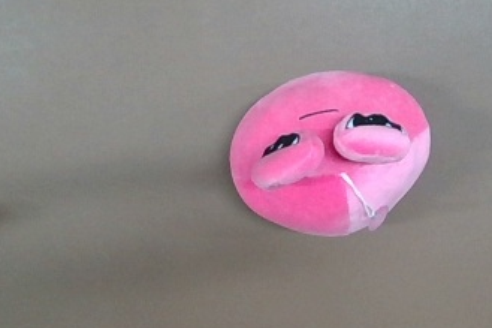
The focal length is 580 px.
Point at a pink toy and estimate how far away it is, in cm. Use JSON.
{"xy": [331, 149], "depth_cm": 47.0}
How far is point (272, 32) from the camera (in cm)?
60.1
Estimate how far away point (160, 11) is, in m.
0.602
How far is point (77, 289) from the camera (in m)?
0.673
